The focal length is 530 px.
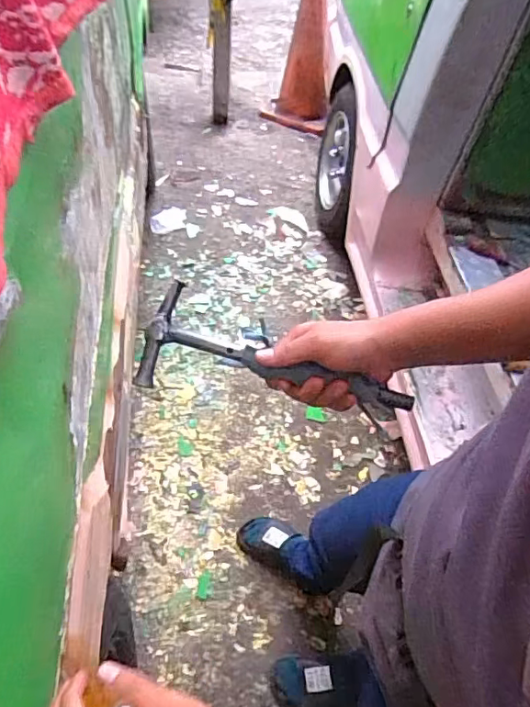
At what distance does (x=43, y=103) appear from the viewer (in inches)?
19.27

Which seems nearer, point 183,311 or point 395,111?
point 395,111

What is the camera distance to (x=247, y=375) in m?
1.556

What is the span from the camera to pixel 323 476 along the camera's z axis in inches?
56.23

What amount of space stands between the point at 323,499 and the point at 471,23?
1.113 m

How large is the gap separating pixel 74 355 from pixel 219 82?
208.2 centimetres

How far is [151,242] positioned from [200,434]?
76.0cm

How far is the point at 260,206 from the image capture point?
2.030 metres

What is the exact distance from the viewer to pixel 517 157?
50.56 inches

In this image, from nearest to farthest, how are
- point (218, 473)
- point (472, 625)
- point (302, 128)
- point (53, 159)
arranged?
point (472, 625) < point (53, 159) < point (218, 473) < point (302, 128)

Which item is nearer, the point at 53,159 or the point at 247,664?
the point at 53,159

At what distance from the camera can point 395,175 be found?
1.320 meters

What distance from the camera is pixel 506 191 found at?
1.332 meters

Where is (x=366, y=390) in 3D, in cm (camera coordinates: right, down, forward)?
(9.2, 3.4, 48.8)

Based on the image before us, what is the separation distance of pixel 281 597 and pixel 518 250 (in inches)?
39.15

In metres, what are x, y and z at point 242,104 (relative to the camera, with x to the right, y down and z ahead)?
(-0.107, -1.146, 2.460)

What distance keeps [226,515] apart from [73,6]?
108.8cm

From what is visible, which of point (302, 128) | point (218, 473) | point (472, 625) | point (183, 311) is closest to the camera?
point (472, 625)

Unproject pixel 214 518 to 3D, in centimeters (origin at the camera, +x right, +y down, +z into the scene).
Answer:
(-12.9, 41.2, 132.2)

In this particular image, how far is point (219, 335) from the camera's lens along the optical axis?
1.647 m

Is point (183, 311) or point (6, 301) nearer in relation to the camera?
point (6, 301)

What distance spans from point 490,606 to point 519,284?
0.272 metres

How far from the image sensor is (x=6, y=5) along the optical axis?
0.427 m
